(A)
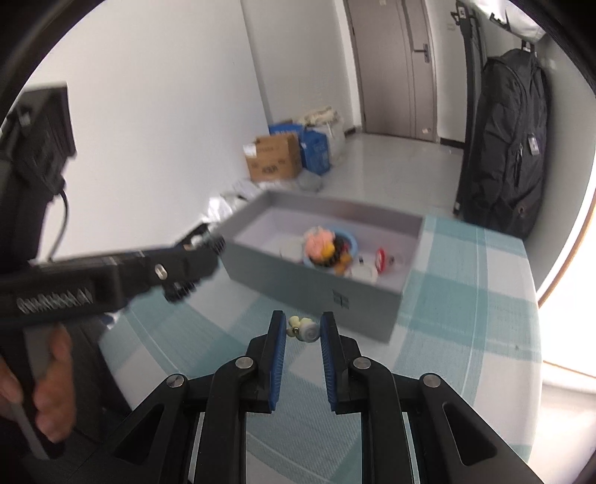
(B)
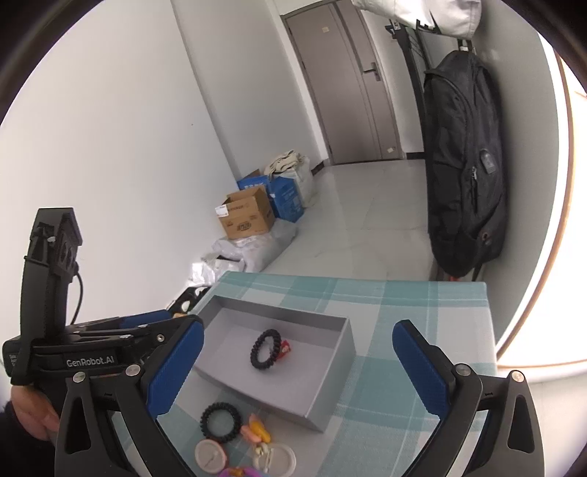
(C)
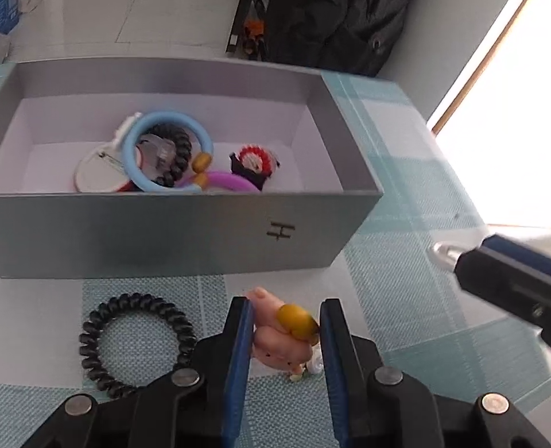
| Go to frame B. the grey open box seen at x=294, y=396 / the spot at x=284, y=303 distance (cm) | 15 |
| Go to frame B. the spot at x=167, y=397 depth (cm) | 6 |
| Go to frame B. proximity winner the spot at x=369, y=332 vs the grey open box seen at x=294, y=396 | grey open box seen at x=294, y=396 |
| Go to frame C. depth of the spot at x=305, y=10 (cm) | 45 |
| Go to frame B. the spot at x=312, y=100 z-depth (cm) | 203 |
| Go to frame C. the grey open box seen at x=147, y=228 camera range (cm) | 13 |
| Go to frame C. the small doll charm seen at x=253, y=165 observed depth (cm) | 20 |
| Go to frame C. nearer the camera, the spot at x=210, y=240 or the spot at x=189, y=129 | spot at x=210, y=240 |
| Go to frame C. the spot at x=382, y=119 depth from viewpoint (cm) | 30 |
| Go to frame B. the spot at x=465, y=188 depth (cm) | 29 |
